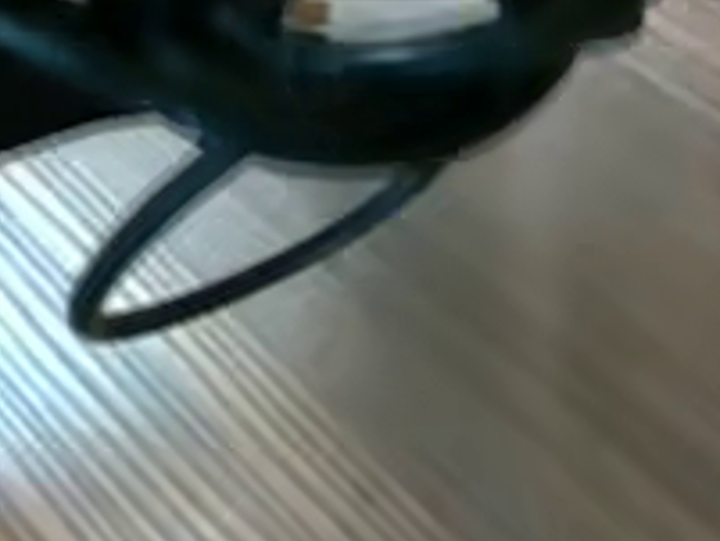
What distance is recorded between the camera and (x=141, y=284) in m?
0.355

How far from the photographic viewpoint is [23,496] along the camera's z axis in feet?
1.237

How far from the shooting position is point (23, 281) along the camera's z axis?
1.225ft

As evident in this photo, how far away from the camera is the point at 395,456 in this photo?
32.5cm

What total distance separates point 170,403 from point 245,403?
0.086ft

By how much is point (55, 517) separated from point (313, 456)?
0.316ft

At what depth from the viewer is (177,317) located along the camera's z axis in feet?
1.149

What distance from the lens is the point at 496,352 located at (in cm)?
31.2

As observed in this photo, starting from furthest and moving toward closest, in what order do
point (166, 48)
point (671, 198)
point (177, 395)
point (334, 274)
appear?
point (177, 395), point (334, 274), point (671, 198), point (166, 48)

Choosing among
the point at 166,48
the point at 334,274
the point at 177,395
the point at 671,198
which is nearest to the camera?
the point at 166,48

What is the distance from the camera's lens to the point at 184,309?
34.9 cm

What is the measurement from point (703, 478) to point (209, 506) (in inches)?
5.48

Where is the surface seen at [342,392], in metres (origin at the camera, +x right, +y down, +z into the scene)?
(-0.006, 0.033, 0.331)

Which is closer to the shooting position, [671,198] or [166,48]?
[166,48]

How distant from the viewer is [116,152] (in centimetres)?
35.7

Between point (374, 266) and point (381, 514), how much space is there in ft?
0.221

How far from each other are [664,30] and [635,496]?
0.376 feet

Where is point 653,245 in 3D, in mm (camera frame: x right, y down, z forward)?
(71, -7, 295)

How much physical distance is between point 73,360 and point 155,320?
35 mm

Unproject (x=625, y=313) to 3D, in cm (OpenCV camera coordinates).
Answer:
(6.4, 1.0, 29.9)

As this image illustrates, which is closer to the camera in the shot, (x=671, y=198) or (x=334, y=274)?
(x=671, y=198)

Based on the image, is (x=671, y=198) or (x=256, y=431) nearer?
(x=671, y=198)

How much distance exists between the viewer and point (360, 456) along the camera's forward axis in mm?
329
